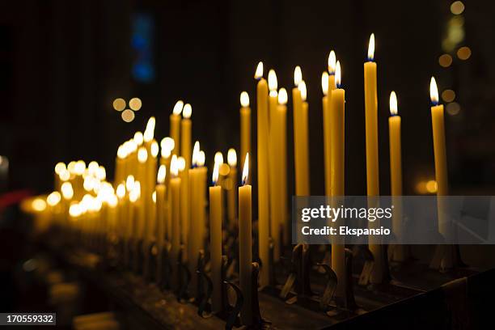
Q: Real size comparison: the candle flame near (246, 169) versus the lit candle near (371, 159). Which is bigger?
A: my pick is the lit candle
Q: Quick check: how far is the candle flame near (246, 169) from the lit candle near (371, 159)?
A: It's about 4.9 inches.
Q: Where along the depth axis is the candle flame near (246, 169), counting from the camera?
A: Its depth is about 21.9 inches.
